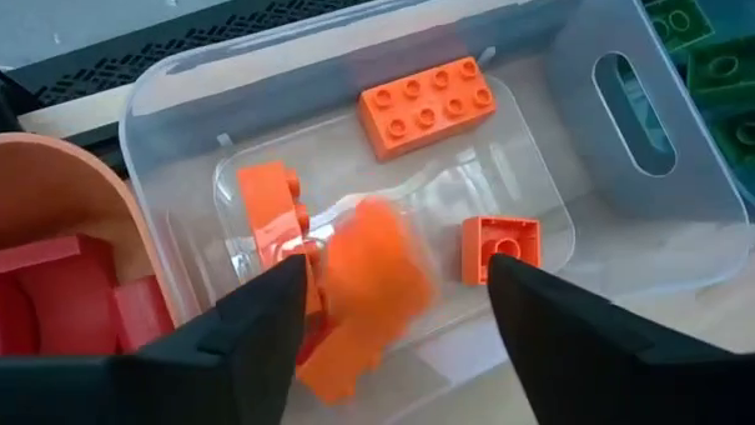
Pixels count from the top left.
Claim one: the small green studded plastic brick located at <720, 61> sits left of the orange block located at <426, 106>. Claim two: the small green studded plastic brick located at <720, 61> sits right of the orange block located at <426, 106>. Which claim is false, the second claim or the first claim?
the first claim

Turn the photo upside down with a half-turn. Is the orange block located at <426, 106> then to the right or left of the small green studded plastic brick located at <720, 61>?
right

